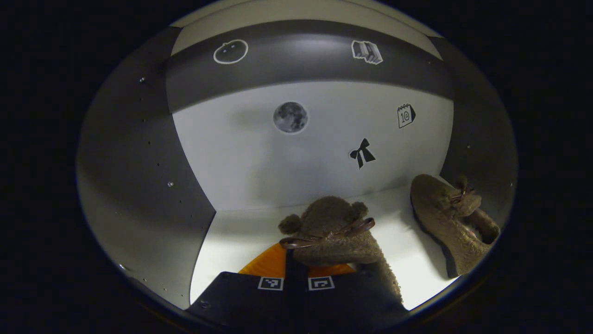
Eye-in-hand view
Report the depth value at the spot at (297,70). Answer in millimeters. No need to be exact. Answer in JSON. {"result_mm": 129}
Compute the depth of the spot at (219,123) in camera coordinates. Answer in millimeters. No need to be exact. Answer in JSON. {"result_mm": 155}
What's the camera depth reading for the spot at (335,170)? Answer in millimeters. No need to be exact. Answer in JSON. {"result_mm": 207}
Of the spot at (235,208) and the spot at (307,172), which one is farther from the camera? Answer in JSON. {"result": "spot at (235,208)"}
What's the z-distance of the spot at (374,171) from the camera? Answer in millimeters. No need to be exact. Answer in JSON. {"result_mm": 214}
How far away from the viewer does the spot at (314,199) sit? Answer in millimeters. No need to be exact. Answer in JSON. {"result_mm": 235}
